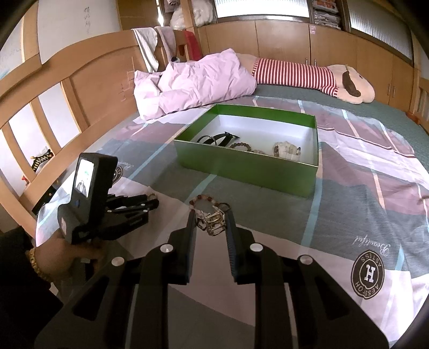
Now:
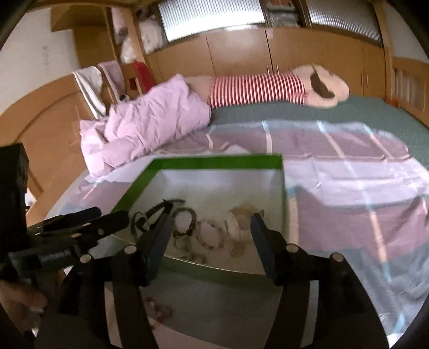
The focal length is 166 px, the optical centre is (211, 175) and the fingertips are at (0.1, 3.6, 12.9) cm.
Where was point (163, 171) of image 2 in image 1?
[222, 116]
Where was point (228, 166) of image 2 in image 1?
[273, 119]
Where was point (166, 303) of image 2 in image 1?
[226, 201]
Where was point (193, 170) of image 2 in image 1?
[246, 118]
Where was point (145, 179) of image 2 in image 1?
[206, 119]
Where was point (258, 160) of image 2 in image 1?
[296, 117]
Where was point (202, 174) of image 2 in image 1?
[252, 122]
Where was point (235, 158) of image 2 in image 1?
[279, 112]
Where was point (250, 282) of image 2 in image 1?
[289, 183]
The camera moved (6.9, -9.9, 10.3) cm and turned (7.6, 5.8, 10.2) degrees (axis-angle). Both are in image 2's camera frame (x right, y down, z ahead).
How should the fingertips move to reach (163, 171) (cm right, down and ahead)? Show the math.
Match in image 1: (222, 116)
Lens distortion: small
With the camera's turn undone = (222, 116) rotated by (-7.6, -5.8, -10.2) degrees = (197, 140)
Parallax in x = 197 − 163 = 34 px
Pixels from centre = 197 − 211 = -14 px
Depth = (focal length × move right − pixels from centre × move ahead) / parallax = (166 × 6.9 − (-14) × 10.3) / 34 = (1145.4 − (-144.2)) / 34 = 1289.6 / 34 = 37.9 cm
Right of the camera ≈ -11.3 cm
Down from the camera ≈ -0.7 cm
From the fingertips = (right, down, depth) − fingertips = (-11.3, -0.7, 37.9) − (0.1, 3.6, 12.9) = (-11.4, -4.3, 25.0) cm
Is that point where the fingertips would close? no
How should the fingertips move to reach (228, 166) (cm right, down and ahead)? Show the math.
Match in image 1: (273, 119)
Lens distortion: too large to triangulate
Estimated depth ≈ 31.2 cm
Right of the camera = (x − centre x) × depth / focal length = (228 − 211) × 31.2 / 166 = 3.2 cm
Down from the camera = (y − centre y) × depth / focal length = (166 − 175) × 31.2 / 166 = -1.7 cm
From the fingertips = (right, down, depth) − fingertips = (3.2, -1.7, 31.2) − (0.1, 3.6, 12.9) = (3.1, -5.3, 18.3) cm
Is that point where the fingertips would close? no
